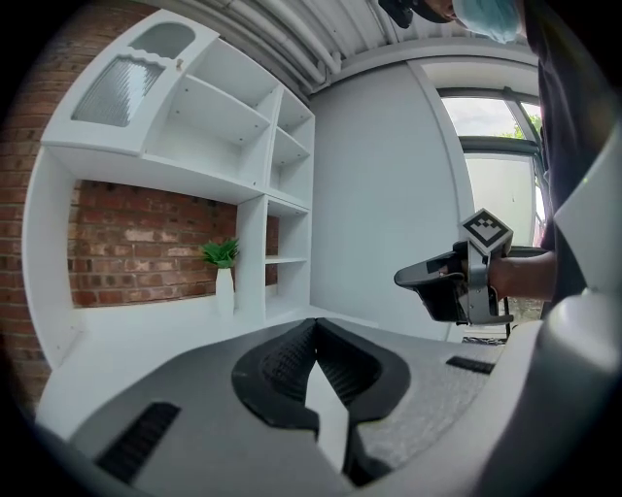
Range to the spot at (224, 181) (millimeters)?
412 millimeters
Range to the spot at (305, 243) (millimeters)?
761 millimeters
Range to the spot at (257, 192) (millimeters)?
526 millimeters
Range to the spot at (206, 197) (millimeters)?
545 millimeters
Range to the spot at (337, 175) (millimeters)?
1038 millimeters
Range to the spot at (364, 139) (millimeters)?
917 millimeters
